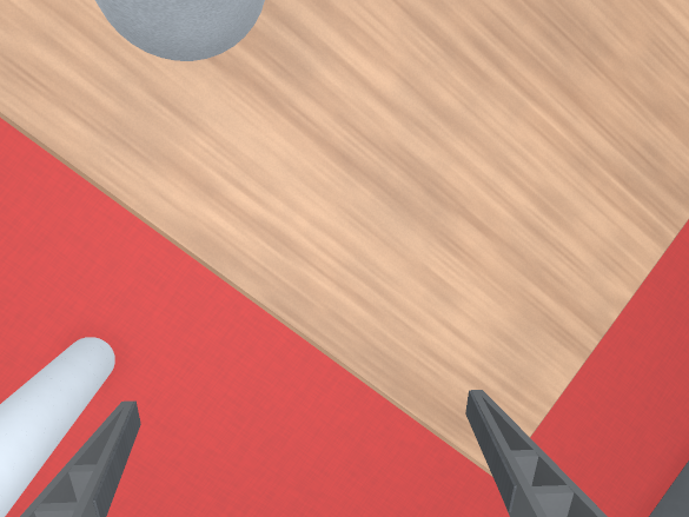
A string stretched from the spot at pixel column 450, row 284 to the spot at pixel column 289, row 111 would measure 111 mm.
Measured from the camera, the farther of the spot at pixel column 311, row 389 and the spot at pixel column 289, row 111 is the spot at pixel column 311, row 389.
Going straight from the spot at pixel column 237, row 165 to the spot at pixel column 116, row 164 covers 51 mm.
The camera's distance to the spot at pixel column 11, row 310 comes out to 892 mm.
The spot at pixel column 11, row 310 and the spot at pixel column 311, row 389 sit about 589 mm from each other.
